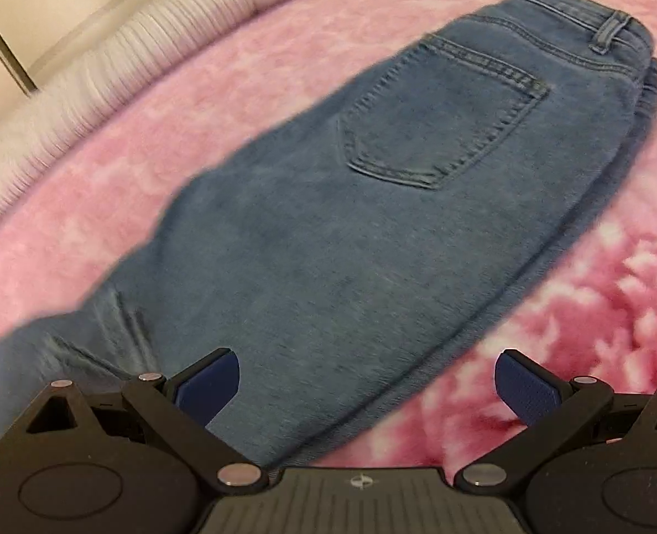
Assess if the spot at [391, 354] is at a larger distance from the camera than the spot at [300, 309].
No
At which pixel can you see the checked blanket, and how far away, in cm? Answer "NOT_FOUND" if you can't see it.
NOT_FOUND
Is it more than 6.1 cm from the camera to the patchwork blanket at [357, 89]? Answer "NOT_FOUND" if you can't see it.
NOT_FOUND
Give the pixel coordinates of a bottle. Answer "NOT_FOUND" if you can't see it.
NOT_FOUND
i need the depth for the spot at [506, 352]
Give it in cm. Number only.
11.7
